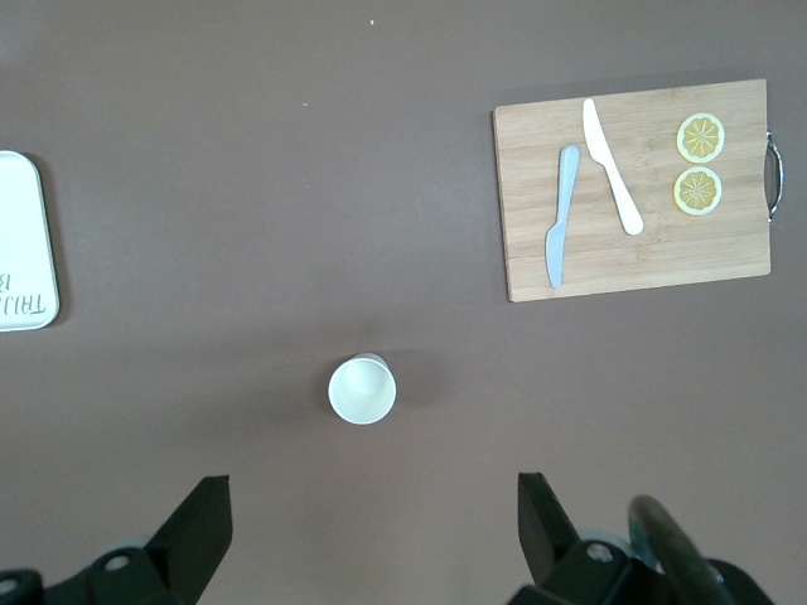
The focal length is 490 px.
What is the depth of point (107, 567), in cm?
10.1
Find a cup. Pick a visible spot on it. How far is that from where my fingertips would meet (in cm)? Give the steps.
Where the fingertips would meet: at (374, 482), depth ~ 16.4 cm
Cup: at (362, 383), depth ~ 61.8 cm
Ahead = object depth - fingertip depth = 61.8 - 16.4 = 45.4 cm
Right of the fingertips ~ -4.5 cm
Down from the fingertips ~ 4.0 cm
Total distance = sqrt(ahead**2 + right**2 + down**2) = sqrt(45.4**2 + (-4.5)**2 + 4.0**2) = 45.8 cm
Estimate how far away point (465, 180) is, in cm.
60.7
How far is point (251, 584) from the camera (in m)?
0.66
